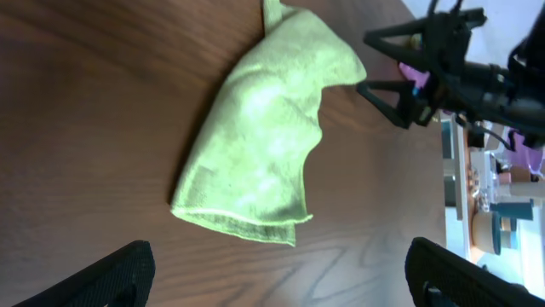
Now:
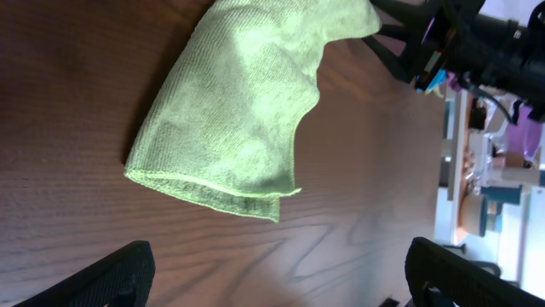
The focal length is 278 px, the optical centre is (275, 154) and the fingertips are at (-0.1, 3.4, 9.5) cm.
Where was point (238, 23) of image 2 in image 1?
[253, 84]
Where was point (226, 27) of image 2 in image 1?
[244, 89]
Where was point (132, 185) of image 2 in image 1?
[176, 220]
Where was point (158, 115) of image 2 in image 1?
[196, 162]
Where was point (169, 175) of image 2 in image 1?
[203, 210]
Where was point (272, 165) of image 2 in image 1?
[286, 197]
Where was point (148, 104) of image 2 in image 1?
[186, 154]
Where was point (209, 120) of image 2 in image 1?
[234, 163]
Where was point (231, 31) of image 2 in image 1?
[248, 91]
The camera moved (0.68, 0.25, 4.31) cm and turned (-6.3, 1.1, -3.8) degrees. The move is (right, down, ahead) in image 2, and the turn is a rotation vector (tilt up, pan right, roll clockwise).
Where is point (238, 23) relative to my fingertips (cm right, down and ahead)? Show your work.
In image 1: (253, 84)
Lens distortion: small
Without the rotation = (253, 84) rotated by (6.3, -1.1, 3.8) degrees = (253, 49)
Disparity in y = 49 - 23 = 26 px
Pixels from centre = 49 - 154 = -105 px
Depth = (focal length * move down - pixels from centre * move ahead) / disparity = (278 * 0.25 - (-105) * 4.31) / 26 = (69.5 - (-452.55)) / 26 = 522.05 / 26 = 20.1 cm
Right of the camera = (x - centre x) * depth / focal length = (238 - 275) * 20.1 / 278 = -2.7 cm
Down from the camera = (y - centre y) * depth / focal length = (23 - 154) * 20.1 / 278 = -9.5 cm
From the fingertips = (right, down, depth) - fingertips = (-2.7, -9.5, 20.1) - (-0.1, 3.4, 9.5) = (-2.6, -12.9, 10.6) cm
Between the fingers? no
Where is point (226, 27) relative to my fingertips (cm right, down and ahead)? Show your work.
In image 1: (244, 89)
Lens distortion: small
Without the rotation = (244, 89) rotated by (6.3, -1.1, 3.8) degrees = (243, 53)
Disparity in y = 53 - 27 = 26 px
Pixels from centre = 53 - 154 = -101 px
Depth = (focal length * move down - pixels from centre * move ahead) / disparity = (278 * 0.25 - (-101) * 4.31) / 26 = (69.5 - (-435.31)) / 26 = 504.81 / 26 = 19.4 cm
Right of the camera = (x - centre x) * depth / focal length = (226 - 275) * 19.4 / 278 = -3.4 cm
Down from the camera = (y - centre y) * depth / focal length = (27 - 154) * 19.4 / 278 = -8.9 cm
From the fingertips = (right, down, depth) - fingertips = (-3.4, -8.9, 19.4) - (-0.1, 3.4, 9.5) = (-3.3, -12.3, 9.9) cm
Between the fingers? no
